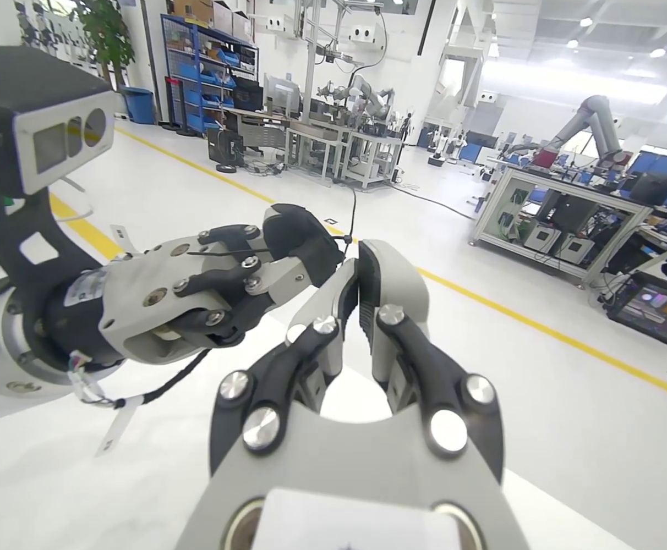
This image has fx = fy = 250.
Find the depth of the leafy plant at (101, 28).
161.6 inches
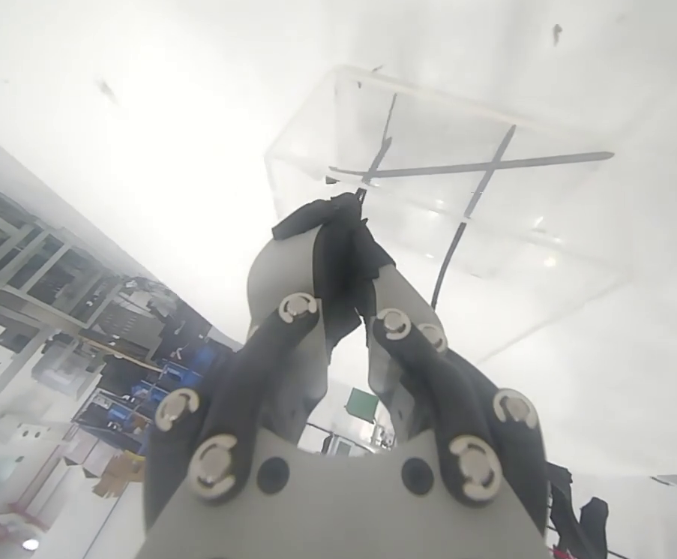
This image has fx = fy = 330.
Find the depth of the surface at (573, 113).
3.4 inches
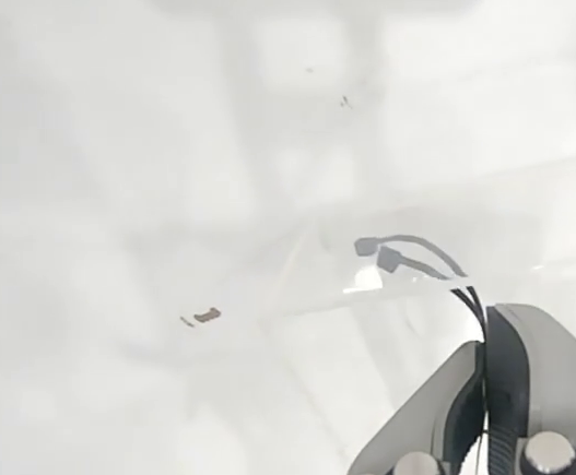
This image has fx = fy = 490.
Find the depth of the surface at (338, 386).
6.5 inches
